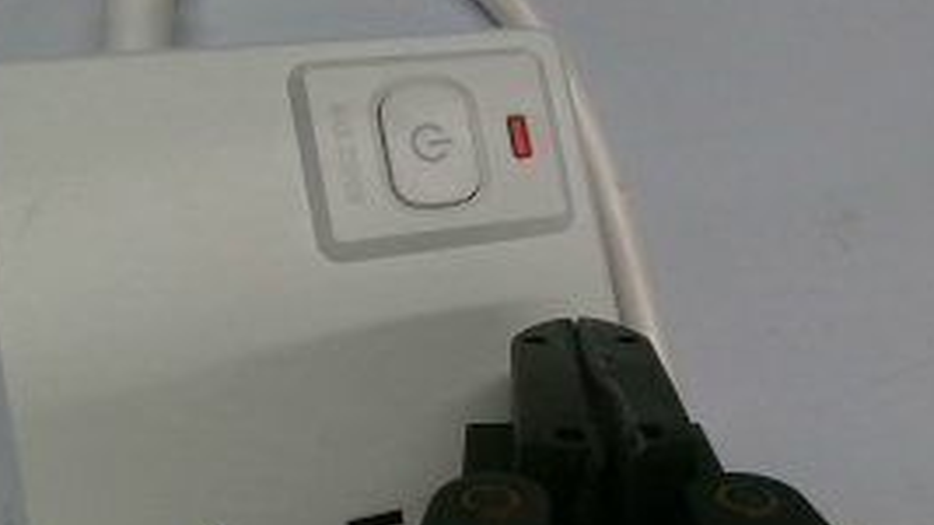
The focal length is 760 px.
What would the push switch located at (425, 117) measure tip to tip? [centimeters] around 1.8 cm
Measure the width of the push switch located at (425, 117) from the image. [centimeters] around 1.3 cm
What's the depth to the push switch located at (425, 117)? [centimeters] around 11.1 cm
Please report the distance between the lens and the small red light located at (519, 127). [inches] around 4.5 in
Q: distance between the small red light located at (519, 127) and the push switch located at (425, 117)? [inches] around 0.6 in
